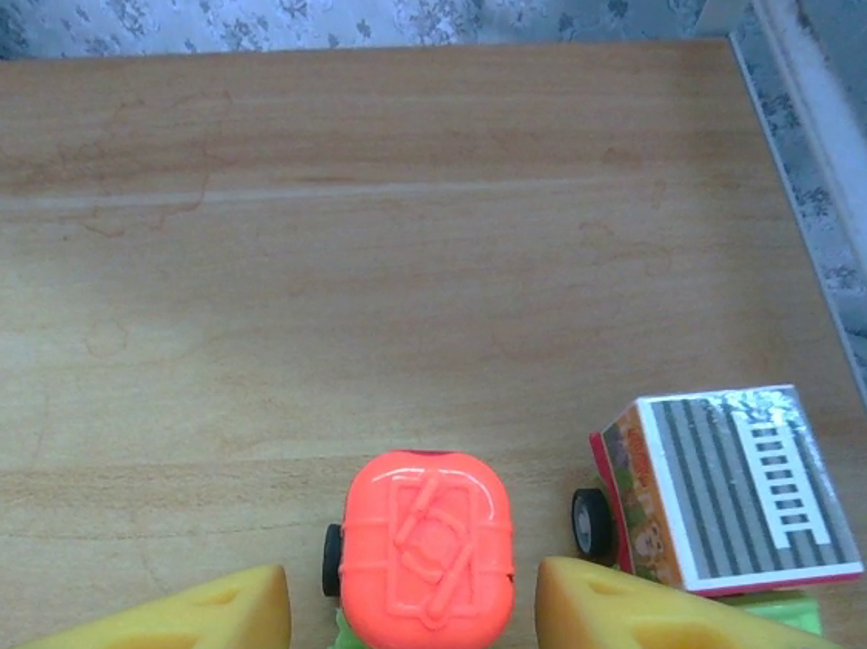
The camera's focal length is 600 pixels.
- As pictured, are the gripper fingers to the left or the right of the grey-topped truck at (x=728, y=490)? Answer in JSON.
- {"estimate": "left"}
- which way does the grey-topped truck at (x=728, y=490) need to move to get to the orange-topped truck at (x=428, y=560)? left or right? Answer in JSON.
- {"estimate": "left"}
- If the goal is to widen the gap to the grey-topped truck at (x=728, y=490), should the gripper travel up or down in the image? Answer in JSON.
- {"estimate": "down"}
